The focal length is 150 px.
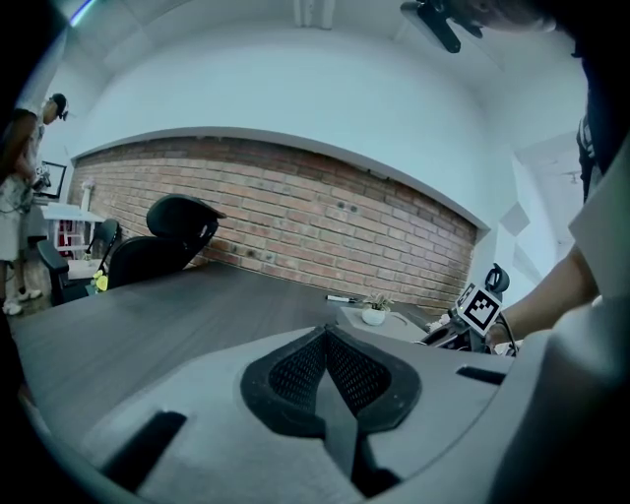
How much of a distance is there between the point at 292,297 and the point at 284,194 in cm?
48.9

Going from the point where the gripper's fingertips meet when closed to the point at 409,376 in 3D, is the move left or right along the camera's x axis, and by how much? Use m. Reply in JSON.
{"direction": "right", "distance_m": 0.029}

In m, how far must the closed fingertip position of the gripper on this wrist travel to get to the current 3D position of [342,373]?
0.040

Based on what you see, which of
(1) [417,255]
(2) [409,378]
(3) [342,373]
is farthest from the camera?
(1) [417,255]

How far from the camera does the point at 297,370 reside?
68 mm

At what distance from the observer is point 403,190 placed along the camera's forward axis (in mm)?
752

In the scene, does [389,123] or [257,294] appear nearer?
[257,294]

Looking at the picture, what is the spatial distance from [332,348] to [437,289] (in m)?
1.085

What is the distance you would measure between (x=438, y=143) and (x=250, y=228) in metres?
1.169

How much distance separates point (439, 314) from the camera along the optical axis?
0.846 m

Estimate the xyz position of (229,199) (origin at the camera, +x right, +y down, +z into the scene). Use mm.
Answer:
(-458, -272, 670)

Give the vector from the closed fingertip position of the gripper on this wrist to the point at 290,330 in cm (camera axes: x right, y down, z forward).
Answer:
(-7.7, 13.5, 22.3)

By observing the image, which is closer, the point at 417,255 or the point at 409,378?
the point at 409,378

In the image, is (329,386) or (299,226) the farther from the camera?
(299,226)

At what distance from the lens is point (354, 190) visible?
2.387 feet

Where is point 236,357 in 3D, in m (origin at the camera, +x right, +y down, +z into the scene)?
(-0.042, 0.053, 0.060)

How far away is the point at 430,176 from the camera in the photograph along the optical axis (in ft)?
2.053

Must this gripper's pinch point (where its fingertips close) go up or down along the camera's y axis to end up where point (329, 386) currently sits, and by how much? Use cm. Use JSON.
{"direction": "down", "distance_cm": 16.3}

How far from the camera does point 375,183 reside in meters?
0.735

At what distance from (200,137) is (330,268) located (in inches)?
42.44

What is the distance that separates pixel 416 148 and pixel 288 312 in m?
0.964

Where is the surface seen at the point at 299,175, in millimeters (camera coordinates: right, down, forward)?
(-100, -387, 696)

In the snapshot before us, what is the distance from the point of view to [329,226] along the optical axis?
0.729 m

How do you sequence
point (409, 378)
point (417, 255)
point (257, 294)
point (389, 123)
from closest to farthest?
point (409, 378)
point (257, 294)
point (389, 123)
point (417, 255)

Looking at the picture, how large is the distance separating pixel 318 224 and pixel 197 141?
0.902 m

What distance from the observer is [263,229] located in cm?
69.9

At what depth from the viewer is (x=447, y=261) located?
32.23 inches
